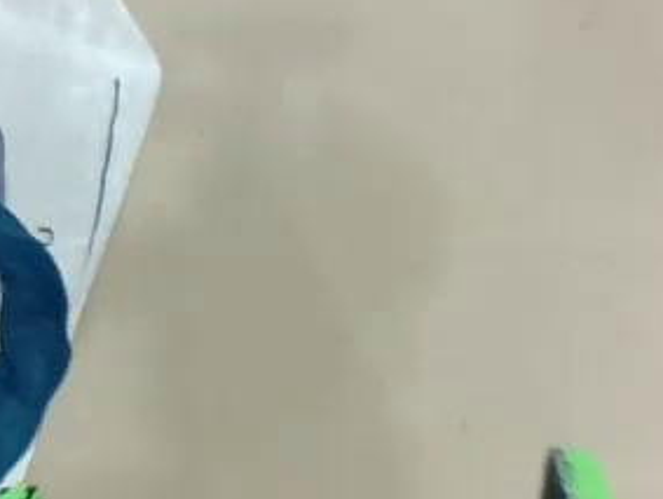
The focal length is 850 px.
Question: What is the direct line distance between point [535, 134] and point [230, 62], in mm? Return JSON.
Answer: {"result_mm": 150}

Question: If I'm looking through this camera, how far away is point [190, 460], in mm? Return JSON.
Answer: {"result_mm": 404}

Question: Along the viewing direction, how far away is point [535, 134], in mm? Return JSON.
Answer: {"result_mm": 406}

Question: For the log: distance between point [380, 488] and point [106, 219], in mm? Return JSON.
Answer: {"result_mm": 189}

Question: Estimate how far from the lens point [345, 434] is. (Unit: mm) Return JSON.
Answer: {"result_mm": 410}

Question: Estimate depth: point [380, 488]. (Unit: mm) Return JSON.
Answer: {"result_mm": 415}

